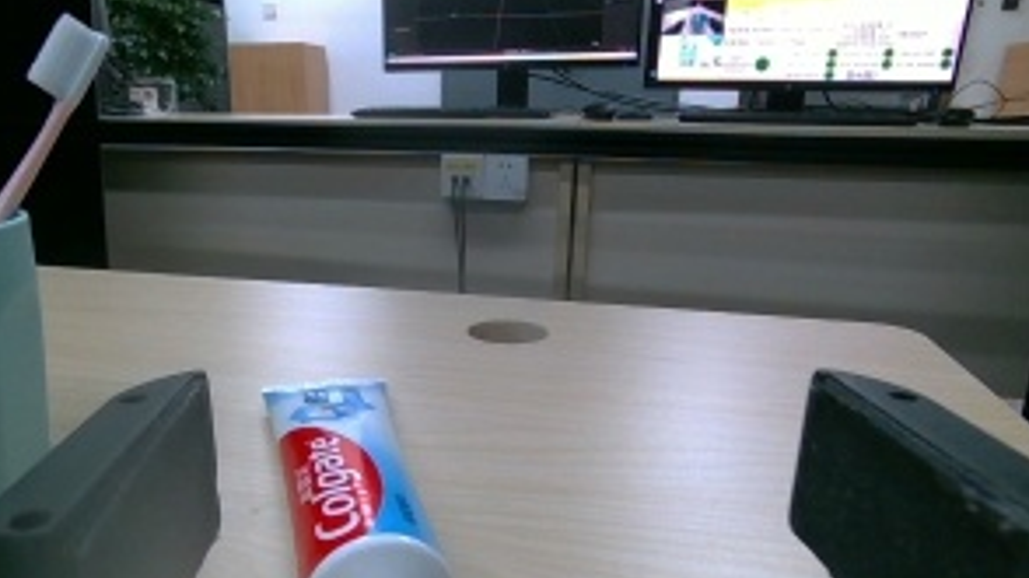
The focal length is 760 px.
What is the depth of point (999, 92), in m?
1.70
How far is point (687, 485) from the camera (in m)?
0.29
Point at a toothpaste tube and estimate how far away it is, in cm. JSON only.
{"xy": [372, 565], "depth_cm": 17.9}
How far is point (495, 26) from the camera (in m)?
1.75
